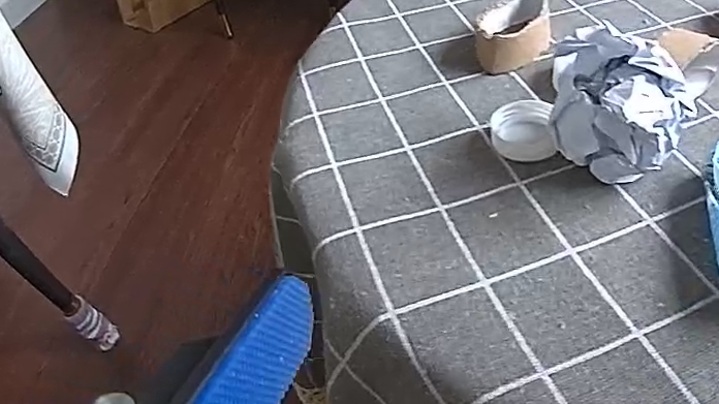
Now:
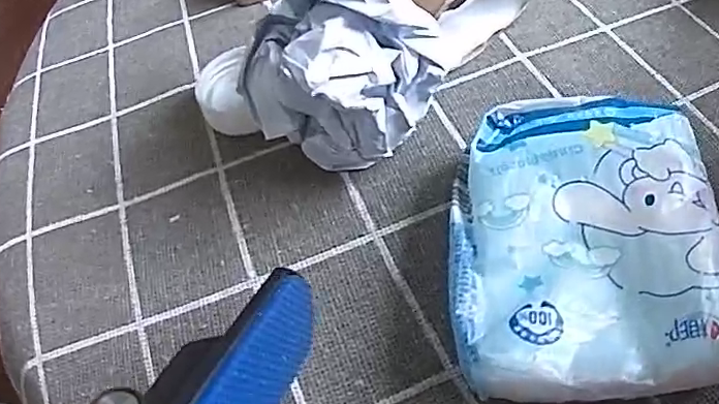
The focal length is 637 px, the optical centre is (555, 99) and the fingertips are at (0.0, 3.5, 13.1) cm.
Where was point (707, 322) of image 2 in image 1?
out of view
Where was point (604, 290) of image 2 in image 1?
out of view
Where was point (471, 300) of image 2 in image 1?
out of view
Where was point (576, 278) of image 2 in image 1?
out of view
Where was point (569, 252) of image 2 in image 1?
out of view
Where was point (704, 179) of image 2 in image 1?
out of view
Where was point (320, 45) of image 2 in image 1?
[631, 92]
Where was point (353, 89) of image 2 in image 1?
[651, 121]
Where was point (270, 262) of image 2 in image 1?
[578, 239]
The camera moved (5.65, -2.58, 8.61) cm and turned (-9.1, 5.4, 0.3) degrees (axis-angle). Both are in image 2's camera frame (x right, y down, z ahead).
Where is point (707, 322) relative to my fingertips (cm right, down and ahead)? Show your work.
Same point in image 1: out of view, so can't triangulate
Depth by eye ≈ 11.6 cm
Right of the camera ≈ 2.9 cm
Down from the camera ≈ 4.3 cm
Offset = (right, down, depth) − fingertips = (2.9, 4.3, 11.6) − (0.0, 3.5, 13.1) = (2.9, 0.8, -1.5) cm
Between the fingers? maybe
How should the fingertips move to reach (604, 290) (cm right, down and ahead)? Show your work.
Same point in image 1: out of view, so can't triangulate
Depth by eye ≈ 12.3 cm
Right of the camera = (x − centre x) × depth ÷ focal length = (604 − 555) × 12.3 ÷ 637 = 0.9 cm
Down from the camera = (y − centre y) × depth ÷ focal length = (290 − 99) × 12.3 ÷ 637 = 3.7 cm
Offset = (right, down, depth) − fingertips = (0.9, 3.7, 12.3) − (0.0, 3.5, 13.1) = (0.9, 0.2, -0.8) cm
Between the fingers? yes
